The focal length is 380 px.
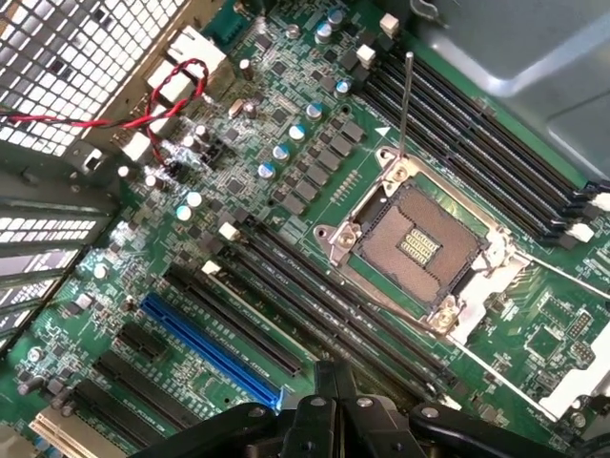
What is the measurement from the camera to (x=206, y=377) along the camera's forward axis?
209mm

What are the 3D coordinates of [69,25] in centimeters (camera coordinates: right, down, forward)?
(-8.0, -7.1, 12.7)

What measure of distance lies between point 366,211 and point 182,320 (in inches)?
4.59

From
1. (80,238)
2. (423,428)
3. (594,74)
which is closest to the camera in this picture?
(423,428)

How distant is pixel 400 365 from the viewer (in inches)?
8.15

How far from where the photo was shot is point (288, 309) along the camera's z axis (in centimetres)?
21.0

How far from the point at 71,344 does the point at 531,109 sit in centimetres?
28.3

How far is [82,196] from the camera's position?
0.183 metres

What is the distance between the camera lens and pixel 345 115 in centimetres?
20.8

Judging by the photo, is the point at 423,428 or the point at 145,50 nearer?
the point at 423,428

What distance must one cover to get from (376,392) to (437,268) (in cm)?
7.7

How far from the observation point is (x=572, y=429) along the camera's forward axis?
0.213m

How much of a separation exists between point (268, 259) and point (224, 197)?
42mm

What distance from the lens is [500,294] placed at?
0.213 metres

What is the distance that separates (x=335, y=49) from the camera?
0.209 m

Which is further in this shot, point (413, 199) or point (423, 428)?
point (413, 199)

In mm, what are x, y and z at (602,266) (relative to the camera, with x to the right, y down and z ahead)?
(171, 19, 213)

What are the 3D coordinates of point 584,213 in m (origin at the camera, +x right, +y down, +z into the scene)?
(0.146, -0.010, 0.193)

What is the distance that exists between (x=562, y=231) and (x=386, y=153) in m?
0.104

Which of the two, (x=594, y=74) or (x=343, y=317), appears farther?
(x=343, y=317)

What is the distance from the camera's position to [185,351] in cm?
20.9

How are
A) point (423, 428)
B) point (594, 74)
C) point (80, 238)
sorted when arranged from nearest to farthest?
1. point (423, 428)
2. point (594, 74)
3. point (80, 238)

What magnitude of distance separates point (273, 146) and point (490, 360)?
172 mm
